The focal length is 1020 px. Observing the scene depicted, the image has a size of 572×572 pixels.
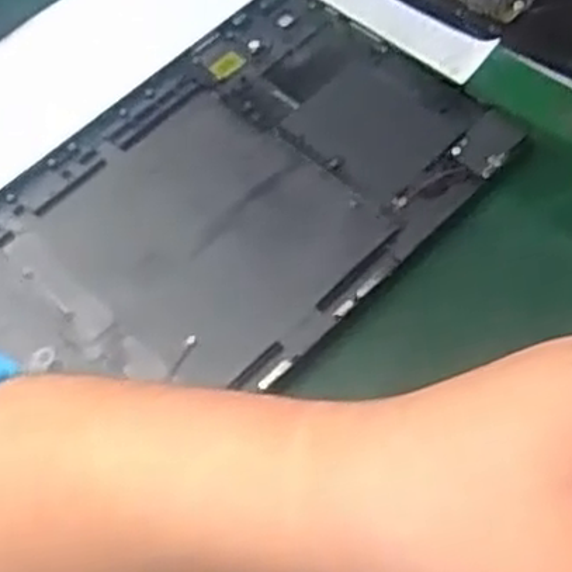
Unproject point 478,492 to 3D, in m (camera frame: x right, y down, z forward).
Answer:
(0.047, 0.050, 0.250)

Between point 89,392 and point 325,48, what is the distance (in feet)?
0.707

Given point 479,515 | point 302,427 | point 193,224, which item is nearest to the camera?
point 479,515

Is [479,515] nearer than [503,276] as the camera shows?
Yes

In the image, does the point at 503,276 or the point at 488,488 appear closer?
the point at 488,488

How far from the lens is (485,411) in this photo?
266mm

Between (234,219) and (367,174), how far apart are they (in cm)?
5.7

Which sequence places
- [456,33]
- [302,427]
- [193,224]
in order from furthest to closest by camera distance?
[456,33] → [193,224] → [302,427]

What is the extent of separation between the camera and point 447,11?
18.67 inches

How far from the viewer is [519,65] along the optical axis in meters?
0.441

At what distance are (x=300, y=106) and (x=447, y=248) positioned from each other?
9.9 centimetres

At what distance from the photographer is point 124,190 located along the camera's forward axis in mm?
433

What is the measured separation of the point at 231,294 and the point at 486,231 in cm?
10.1

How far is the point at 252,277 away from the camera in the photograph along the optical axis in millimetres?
395

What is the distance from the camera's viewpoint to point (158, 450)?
0.281 metres

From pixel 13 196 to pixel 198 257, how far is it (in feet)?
0.292

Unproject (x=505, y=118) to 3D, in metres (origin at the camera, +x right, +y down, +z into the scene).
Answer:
(0.090, -0.069, 0.410)

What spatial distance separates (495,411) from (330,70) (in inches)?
8.91

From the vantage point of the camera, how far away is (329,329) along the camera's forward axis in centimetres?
37.7

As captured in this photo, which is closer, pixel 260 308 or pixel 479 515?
pixel 479 515

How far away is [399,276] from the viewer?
38.3 cm

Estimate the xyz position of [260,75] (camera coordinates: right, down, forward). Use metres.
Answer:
(-0.012, -0.094, 0.453)

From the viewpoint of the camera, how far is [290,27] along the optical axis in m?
0.463
